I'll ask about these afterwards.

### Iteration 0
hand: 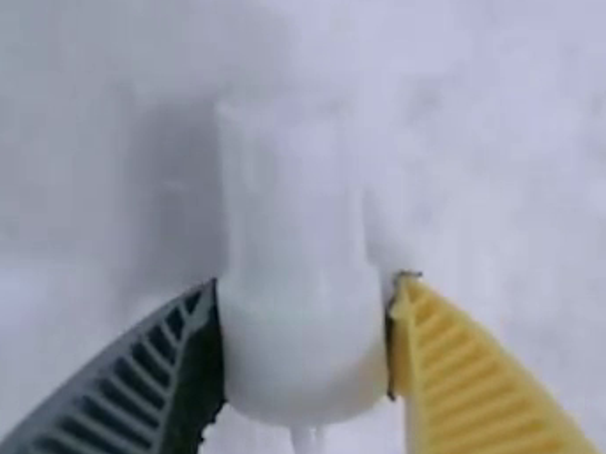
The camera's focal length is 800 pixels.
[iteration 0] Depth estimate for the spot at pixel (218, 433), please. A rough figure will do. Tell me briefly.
14 cm from the camera.


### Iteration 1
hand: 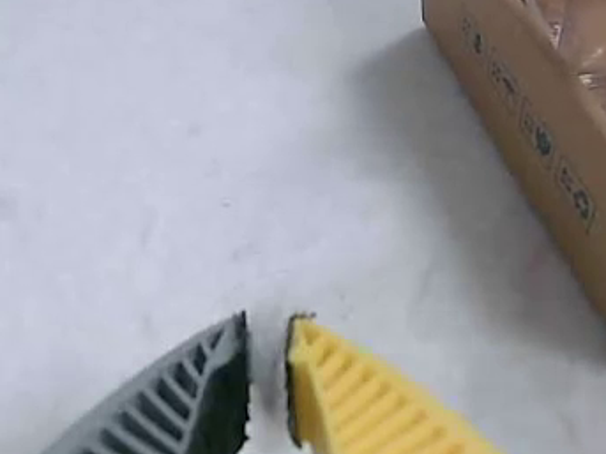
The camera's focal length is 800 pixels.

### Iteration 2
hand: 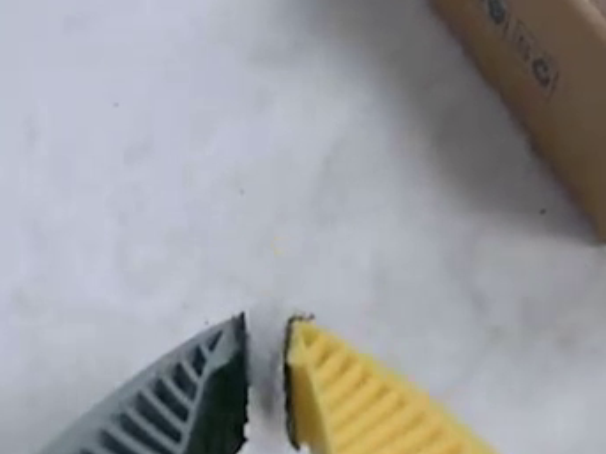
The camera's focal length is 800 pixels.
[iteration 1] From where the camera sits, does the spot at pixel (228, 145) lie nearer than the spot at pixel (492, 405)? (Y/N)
N

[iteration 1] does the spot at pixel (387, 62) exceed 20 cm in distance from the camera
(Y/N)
Y

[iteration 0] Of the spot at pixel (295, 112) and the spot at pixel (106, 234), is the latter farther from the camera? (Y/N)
Y

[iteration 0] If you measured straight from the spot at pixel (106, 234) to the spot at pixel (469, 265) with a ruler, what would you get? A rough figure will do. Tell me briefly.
They're about 6 cm apart.

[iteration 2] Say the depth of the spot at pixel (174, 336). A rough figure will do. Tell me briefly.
About 20 cm.

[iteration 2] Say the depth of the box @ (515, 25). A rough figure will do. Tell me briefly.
I'd say 20 cm.

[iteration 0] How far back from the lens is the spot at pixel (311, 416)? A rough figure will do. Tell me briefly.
About 11 cm from the camera.

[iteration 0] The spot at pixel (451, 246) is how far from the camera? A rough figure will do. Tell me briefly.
Roughly 13 cm.

